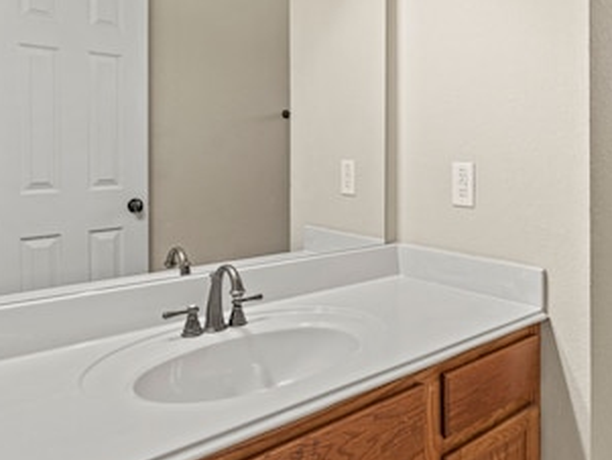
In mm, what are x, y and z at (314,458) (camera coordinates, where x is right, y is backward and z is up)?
(24, -951, -350)

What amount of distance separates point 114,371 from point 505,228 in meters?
0.91

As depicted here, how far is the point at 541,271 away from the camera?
133cm

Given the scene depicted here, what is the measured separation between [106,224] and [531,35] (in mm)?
1068

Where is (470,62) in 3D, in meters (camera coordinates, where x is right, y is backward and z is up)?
(0.44, -1.45, 0.45)

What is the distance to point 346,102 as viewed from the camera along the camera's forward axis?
67.2 inches

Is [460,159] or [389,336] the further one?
[460,159]

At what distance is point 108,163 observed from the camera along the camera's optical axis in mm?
1358

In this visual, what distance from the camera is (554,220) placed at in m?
1.29

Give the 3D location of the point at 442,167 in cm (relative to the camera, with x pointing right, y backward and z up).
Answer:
(39, -158, 18)

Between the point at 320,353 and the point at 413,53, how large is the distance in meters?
0.89

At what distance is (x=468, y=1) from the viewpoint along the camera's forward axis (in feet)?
4.70

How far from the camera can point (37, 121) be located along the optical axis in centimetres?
126

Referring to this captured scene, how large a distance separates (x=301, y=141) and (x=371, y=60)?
1.08ft

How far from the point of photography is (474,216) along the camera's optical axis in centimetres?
150

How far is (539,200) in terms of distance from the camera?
4.33 ft

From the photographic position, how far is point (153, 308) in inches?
54.0

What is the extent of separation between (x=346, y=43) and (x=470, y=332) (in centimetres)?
95

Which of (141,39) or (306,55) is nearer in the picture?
(141,39)

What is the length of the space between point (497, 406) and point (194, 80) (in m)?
1.04
